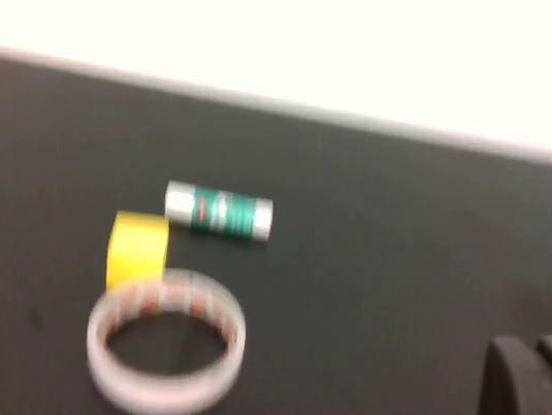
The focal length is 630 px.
- distance camera to the yellow cube near (137, 248): 41.3 cm
- range to the glue stick near (219, 210): 49.1 cm
- farthest of the surface at (222, 292) and the surface at (311, 118): the surface at (311, 118)
- the surface at (281, 414) or the surface at (542, 397) farther away: the surface at (281, 414)
- depth to the surface at (377, 155): 63.8 cm
